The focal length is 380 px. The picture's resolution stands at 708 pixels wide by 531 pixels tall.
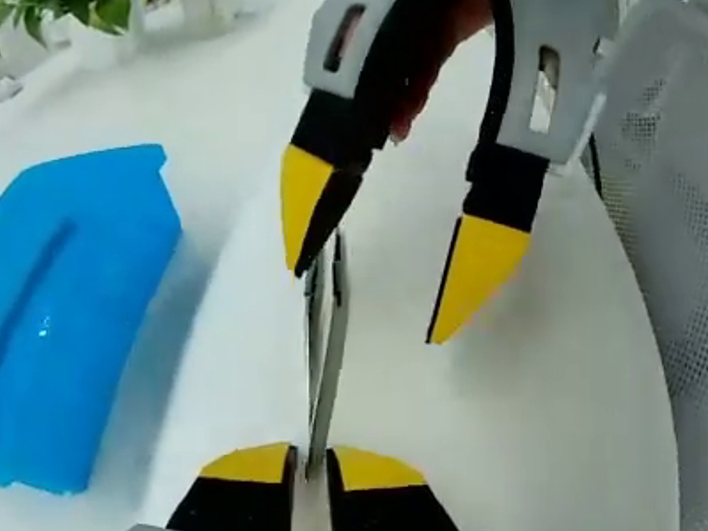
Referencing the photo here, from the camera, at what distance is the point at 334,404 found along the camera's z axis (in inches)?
5.33

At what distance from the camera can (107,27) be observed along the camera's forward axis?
394mm

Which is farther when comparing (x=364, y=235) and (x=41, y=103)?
(x=41, y=103)

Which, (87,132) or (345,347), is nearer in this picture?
(345,347)

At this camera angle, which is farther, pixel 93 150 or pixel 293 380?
pixel 93 150

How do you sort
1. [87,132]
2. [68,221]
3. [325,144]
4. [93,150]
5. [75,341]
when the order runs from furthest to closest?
[87,132]
[93,150]
[68,221]
[75,341]
[325,144]

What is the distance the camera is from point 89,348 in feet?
0.378

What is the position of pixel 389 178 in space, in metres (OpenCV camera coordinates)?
(0.022, -0.052, 0.220)

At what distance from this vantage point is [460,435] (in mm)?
126

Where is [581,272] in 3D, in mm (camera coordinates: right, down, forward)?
(120, 4, 172)

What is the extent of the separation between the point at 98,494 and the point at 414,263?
0.577 ft

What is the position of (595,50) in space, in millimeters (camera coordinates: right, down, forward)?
(72, -61, 79)

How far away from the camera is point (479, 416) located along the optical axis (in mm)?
130

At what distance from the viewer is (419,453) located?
0.122m

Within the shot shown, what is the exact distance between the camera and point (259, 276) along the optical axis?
6.91 inches

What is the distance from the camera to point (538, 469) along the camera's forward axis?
0.114 m

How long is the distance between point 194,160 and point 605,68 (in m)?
0.250

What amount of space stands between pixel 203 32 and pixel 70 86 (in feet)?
0.813

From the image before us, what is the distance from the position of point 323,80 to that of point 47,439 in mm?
160

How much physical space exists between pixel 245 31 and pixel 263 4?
24.4 cm

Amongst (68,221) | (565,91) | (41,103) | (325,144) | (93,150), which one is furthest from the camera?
(41,103)

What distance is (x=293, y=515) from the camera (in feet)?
0.353
